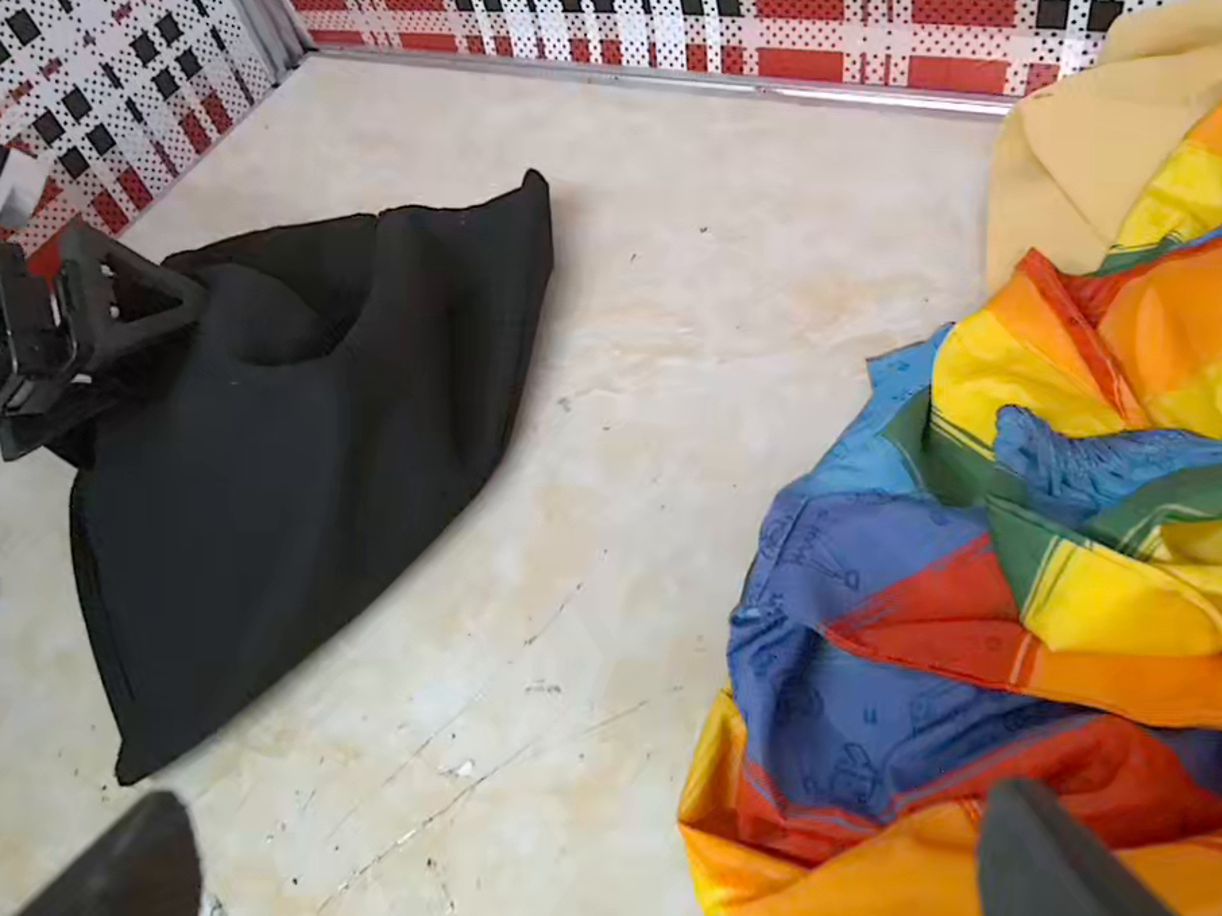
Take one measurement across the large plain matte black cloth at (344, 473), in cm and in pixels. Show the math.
True span ≈ 24.1 cm
Edges: (72, 534), (508, 437)
Span in the image = √((508 − 72)² + (534 − 437)²) = 447 px
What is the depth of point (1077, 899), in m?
0.075
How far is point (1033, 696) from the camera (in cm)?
27.3
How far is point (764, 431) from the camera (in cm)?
46.5
